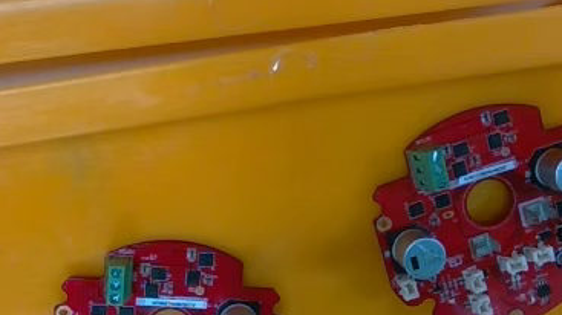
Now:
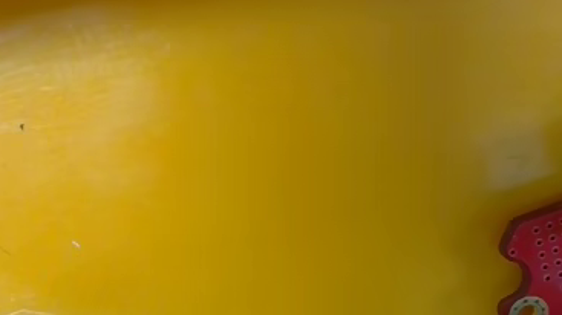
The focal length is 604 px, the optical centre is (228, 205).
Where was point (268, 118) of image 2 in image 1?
[287, 146]
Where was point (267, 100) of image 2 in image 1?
[287, 139]
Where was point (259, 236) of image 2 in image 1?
[281, 190]
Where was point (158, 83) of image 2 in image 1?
[249, 132]
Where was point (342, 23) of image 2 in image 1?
[314, 113]
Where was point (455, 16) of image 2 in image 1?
[353, 112]
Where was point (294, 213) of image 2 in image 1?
[295, 182]
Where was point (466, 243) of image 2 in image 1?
[361, 197]
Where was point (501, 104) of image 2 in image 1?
[371, 143]
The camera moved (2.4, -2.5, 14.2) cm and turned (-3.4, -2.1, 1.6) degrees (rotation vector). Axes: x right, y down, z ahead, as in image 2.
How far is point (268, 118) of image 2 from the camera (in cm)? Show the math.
Match in image 1: (287, 146)
Lens distortion: small
Corrected for the turn = (287, 146) rotated by (3.4, 2.1, -1.6) degrees = (308, 107)
Shift in x = 308 - 268 = 40 px
Pixels from centre = 308 - 228 = 80 px
Depth = (focal length · move right - pixels from centre · move ahead) / shift = (604 · 2.4 - 80 · 14.2) / 40 = (1449.6 - 1136) / 40 = 313.6 / 40 = 7.8 cm
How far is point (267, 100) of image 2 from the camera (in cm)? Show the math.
Match in image 1: (287, 139)
Lens distortion: small
Corrected for the turn = (287, 139) rotated by (3.4, 2.1, -1.6) degrees = (308, 100)
Shift in x = 308 - 267 = 41 px
Pixels from centre = 308 - 228 = 80 px
Depth = (focal length · move right - pixels from centre · move ahead) / shift = (604 · 2.4 - 80 · 14.2) / 41 = (1449.6 - 1136) / 41 = 313.6 / 41 = 7.6 cm
